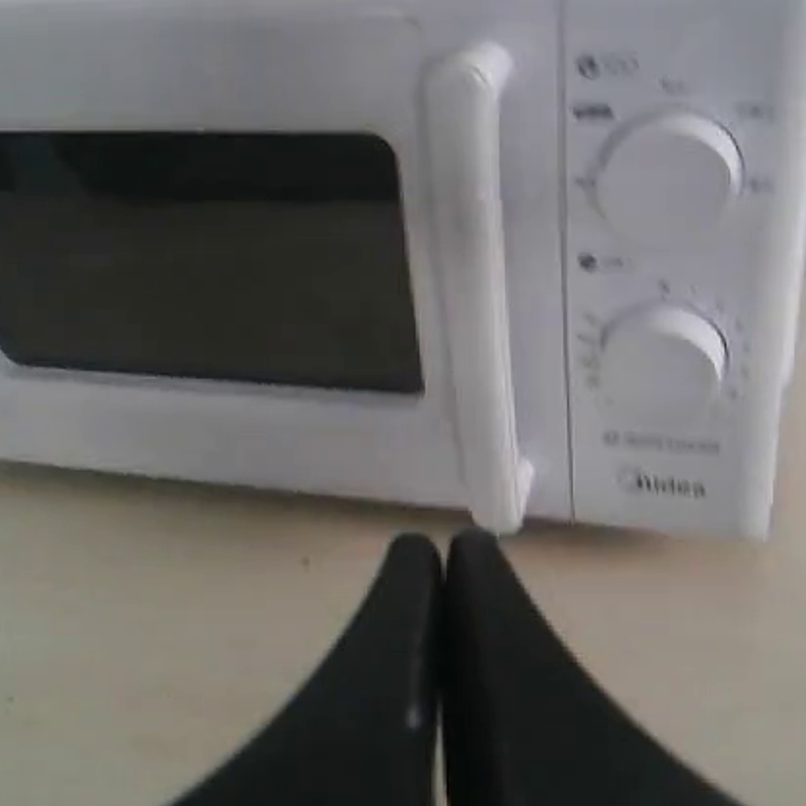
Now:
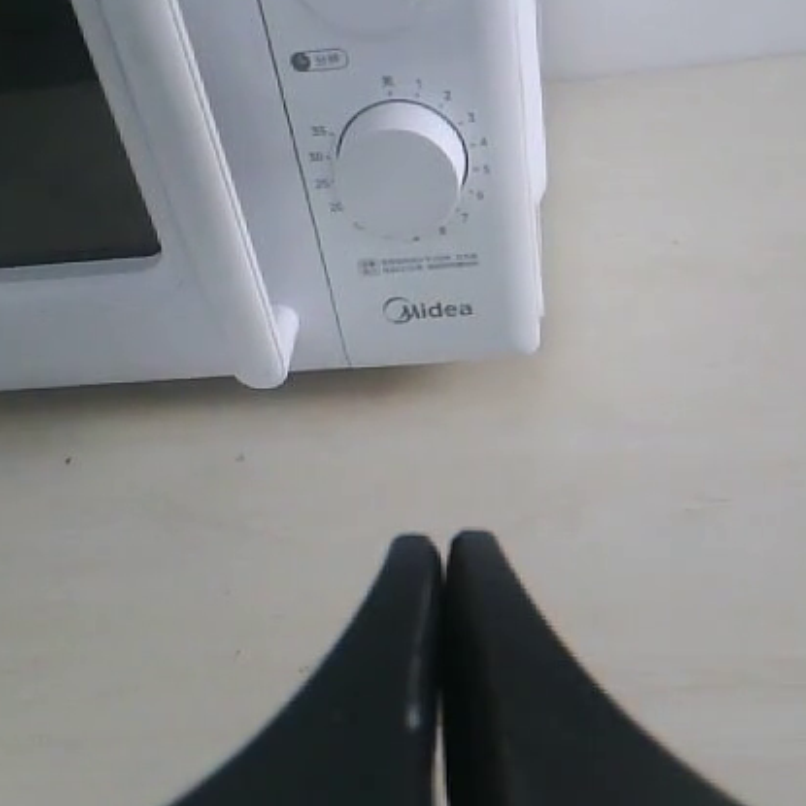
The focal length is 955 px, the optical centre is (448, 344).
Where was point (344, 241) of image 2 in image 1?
[594, 413]
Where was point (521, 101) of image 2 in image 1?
[787, 319]
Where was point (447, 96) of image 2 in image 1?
[719, 306]
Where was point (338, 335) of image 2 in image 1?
[569, 491]
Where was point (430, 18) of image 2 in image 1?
[716, 241]
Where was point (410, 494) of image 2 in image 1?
[623, 662]
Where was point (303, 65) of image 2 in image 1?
[589, 263]
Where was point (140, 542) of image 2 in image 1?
hidden
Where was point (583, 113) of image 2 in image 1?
out of view
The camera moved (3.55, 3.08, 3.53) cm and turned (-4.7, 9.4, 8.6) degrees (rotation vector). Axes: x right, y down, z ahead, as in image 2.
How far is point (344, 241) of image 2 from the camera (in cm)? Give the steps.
Match in image 1: (594, 413)
Lens distortion: small
Without the rotation = (594, 413) rotated by (4.7, -9.4, -8.6) degrees = (439, 324)
Disparity in x = 439 - 344 = 95 px
Pixels from centre = 439 - 448 = -9 px
Depth = (focal length * move right - pixels from centre * move ahead) / disparity = (955 * 3.55 - (-9) * 3.53) / 95 = (3390.25 - (-31.77)) / 95 = 3422.02 / 95 = 36.0 cm
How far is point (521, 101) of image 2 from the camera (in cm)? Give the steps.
Match in image 1: (787, 319)
Lens distortion: small
Without the rotation = (787, 319) rotated by (4.7, -9.4, -8.6) degrees = (608, 206)
Disparity in y = 206 - 101 = 105 px
Pixels from centre = 206 - 344 = -138 px
Depth = (focal length * move down - pixels from centre * move ahead) / disparity = (955 * 3.08 - (-138) * 3.53) / 105 = (2941.4 - (-487.14)) / 105 = 3428.54 / 105 = 32.7 cm
